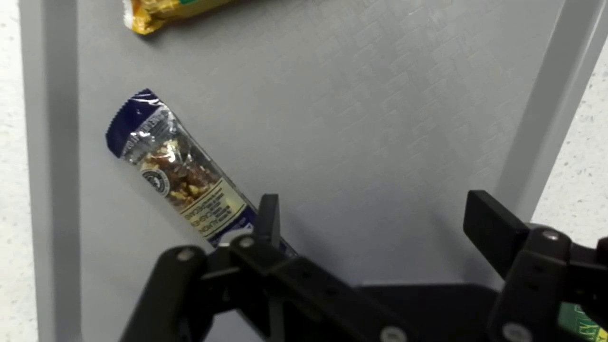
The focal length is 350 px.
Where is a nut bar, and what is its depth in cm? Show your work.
Position in the image: (148, 139)
Opposite edges: (160, 193), (203, 150)
Span in the image = √((203 - 160)² + (193 - 150)²) = 61 px
True span ≈ 3.6 cm
Distance = focal length · true span / span in the image = 350 · 3.6 / 61 = 20.7 cm
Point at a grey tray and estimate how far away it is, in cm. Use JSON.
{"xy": [351, 101], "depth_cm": 20.9}
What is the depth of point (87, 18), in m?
0.191
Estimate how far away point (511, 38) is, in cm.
20.1
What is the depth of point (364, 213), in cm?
23.2
